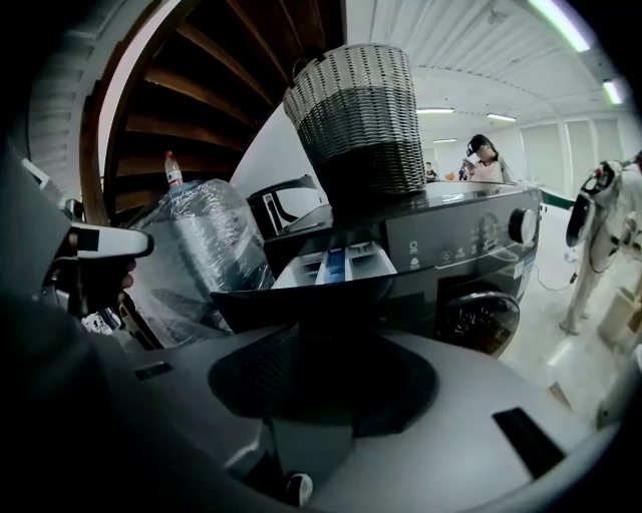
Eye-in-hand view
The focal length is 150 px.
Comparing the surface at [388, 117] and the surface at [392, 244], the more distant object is the surface at [388, 117].
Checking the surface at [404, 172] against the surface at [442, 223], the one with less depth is the surface at [442, 223].
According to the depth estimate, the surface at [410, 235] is 8 inches from the camera.
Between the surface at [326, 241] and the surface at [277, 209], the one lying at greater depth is the surface at [277, 209].
